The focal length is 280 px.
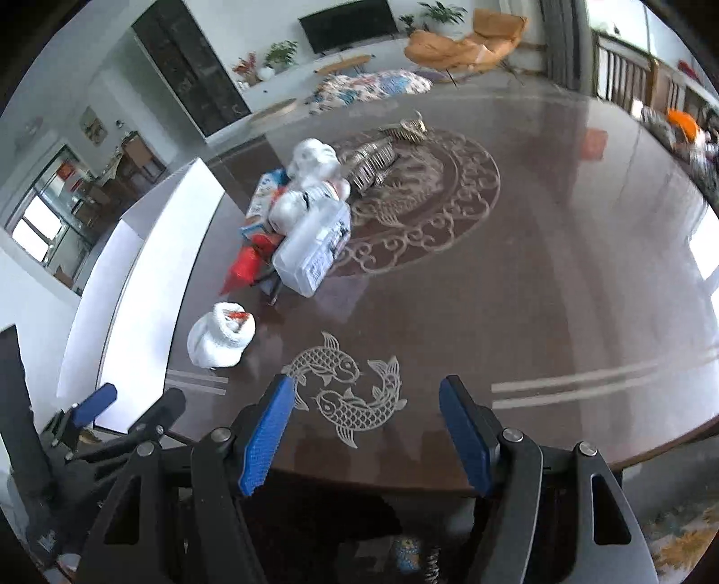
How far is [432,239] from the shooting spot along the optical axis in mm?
273

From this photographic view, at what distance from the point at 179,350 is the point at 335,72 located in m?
2.849

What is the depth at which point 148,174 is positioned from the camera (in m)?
2.845

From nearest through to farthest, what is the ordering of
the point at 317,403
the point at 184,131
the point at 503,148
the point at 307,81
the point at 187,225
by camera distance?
the point at 317,403 < the point at 503,148 < the point at 187,225 < the point at 307,81 < the point at 184,131

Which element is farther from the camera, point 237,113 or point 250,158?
point 237,113

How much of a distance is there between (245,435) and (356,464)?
14.8 centimetres

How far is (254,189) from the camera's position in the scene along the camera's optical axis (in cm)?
44.5

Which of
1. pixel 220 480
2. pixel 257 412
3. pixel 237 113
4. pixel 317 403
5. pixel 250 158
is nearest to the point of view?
pixel 220 480

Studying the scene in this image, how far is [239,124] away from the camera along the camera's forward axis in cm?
248.7

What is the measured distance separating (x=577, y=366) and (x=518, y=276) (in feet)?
0.322

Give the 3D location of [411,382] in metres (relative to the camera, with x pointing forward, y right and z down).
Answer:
(0.213, 0.038, 0.059)

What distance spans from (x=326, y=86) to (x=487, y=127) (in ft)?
2.374

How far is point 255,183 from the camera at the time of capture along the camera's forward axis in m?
0.458

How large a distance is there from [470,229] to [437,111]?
0.330m

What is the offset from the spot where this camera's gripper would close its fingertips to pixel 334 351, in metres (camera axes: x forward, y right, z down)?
(0.116, -0.028, 0.002)

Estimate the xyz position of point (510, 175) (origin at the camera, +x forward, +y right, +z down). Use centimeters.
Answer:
(28.8, 18.7, -17.0)

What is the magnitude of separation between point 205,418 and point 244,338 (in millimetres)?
111

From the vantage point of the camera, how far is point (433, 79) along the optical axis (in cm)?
151.8

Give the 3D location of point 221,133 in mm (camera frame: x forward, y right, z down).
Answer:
(2571, -1762, -2165)

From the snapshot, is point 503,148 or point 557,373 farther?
point 503,148

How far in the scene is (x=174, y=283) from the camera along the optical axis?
34.4 centimetres

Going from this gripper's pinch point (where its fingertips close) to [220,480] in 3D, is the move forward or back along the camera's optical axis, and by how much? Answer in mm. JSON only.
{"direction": "back", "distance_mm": 75}

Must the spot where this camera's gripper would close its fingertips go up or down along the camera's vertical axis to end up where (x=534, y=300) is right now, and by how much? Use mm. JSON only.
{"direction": "up", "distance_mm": 44}

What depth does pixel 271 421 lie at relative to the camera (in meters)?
0.088

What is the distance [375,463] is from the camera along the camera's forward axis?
19.0cm

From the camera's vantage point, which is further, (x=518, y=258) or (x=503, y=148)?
(x=503, y=148)

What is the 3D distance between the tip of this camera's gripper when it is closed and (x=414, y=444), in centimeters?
9.7
